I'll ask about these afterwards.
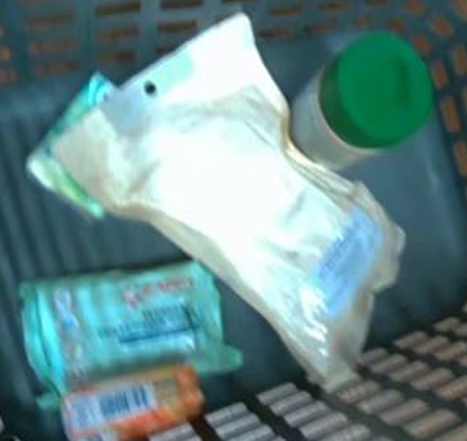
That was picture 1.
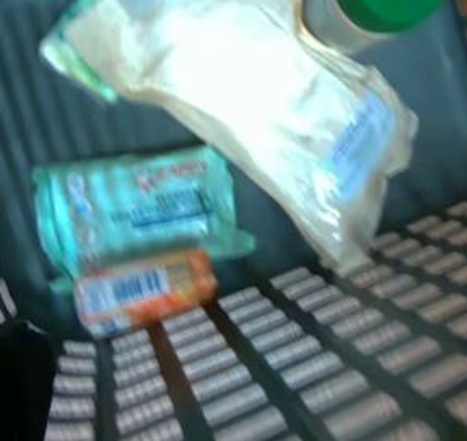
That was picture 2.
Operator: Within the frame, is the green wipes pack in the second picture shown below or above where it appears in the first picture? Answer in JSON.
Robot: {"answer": "above"}
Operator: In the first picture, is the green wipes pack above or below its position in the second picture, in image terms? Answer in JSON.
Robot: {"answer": "below"}
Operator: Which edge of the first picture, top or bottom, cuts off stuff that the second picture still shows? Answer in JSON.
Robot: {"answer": "bottom"}
